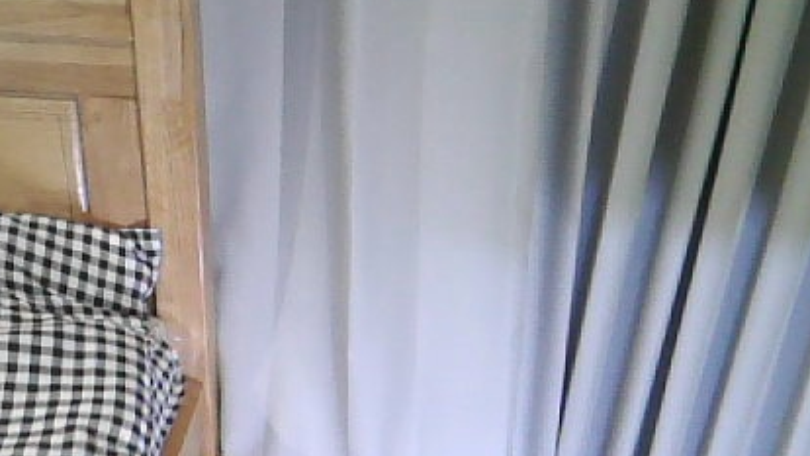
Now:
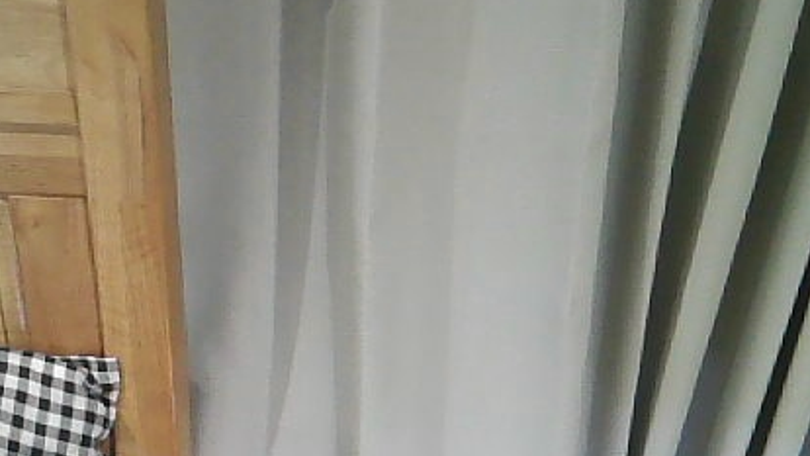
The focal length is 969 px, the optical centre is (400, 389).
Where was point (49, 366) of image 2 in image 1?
[106, 236]
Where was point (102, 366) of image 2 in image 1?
[147, 236]
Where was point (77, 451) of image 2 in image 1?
[129, 301]
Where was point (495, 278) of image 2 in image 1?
[457, 173]
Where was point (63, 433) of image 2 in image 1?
[118, 287]
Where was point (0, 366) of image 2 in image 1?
[69, 234]
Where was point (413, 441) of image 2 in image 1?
[392, 307]
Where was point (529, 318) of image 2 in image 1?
[484, 205]
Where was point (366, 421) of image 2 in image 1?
[355, 287]
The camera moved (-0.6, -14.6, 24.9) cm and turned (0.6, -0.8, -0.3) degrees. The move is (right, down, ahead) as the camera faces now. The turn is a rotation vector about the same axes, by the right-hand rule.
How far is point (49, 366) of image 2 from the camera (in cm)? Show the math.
Match in image 1: (106, 236)
Lens distortion: small
Without the rotation = (106, 236) rotated by (-0.6, 0.8, 0.3) degrees = (122, 245)
Parallax in y = 245 - 366 = -121 px
Pixels from centre = 245 - 389 = -144 px
Depth = (focal length * move down - pixels from centre * move ahead) / parallax = (969 * (-14.6) - (-144) * 24.9) / (-121) = (-14147.4 - (-3585.6)) / (-121) = -10561.8 / (-121) = 87.3 cm
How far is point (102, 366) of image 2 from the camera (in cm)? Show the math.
Match in image 1: (147, 236)
Lens distortion: small
Without the rotation = (147, 236) rotated by (-0.6, 0.8, 0.3) degrees = (163, 246)
Parallax in y = 246 - 366 = -120 px
Pixels from centre = 246 - 389 = -143 px
Depth = (focal length * move down - pixels from centre * move ahead) / parallax = (969 * (-14.6) - (-143) * 24.9) / (-120) = (-14147.4 - (-3560.7)) / (-120) = -10586.7 / (-120) = 88.2 cm
